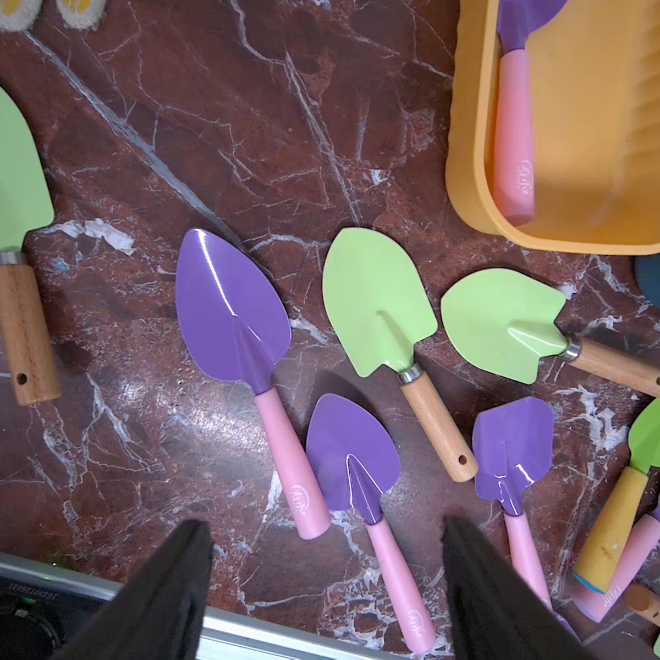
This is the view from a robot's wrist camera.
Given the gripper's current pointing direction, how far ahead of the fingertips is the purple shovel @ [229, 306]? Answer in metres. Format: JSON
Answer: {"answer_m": 0.170}
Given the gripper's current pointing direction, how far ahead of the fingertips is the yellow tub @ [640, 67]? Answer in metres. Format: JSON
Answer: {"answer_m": 0.248}
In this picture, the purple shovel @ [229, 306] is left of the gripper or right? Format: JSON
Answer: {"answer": "left"}
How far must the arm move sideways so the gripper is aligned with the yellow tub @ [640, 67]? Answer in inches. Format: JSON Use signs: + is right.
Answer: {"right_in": 8.8}
